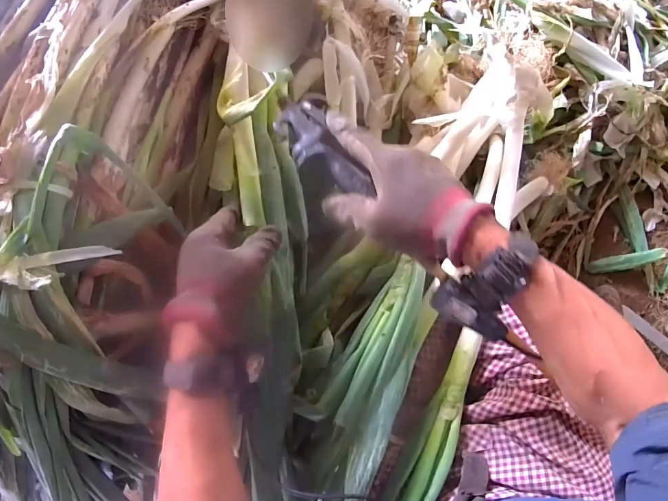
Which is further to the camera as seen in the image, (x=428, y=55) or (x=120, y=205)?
(x=428, y=55)

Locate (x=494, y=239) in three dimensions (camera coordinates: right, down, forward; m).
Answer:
(0.120, -0.010, 0.294)

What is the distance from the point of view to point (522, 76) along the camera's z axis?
49.5 centimetres

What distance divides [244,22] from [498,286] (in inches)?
15.56

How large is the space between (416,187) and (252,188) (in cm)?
17.6

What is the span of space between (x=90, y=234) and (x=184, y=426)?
241mm

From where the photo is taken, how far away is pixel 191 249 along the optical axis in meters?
0.354

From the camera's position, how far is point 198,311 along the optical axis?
32.0 centimetres

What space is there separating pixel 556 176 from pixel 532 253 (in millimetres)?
319

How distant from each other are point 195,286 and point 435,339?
0.924 ft

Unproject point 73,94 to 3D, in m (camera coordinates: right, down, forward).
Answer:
(-0.257, -0.165, 0.344)

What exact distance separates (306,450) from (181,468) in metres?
0.203

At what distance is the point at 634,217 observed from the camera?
2.383 feet

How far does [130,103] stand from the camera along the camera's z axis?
1.335 feet

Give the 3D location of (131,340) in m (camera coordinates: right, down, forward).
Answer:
(-0.228, 0.101, 0.426)

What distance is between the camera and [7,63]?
0.356 m

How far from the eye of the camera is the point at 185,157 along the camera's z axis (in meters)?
0.500

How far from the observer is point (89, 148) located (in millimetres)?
331

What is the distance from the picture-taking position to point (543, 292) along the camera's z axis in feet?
0.923
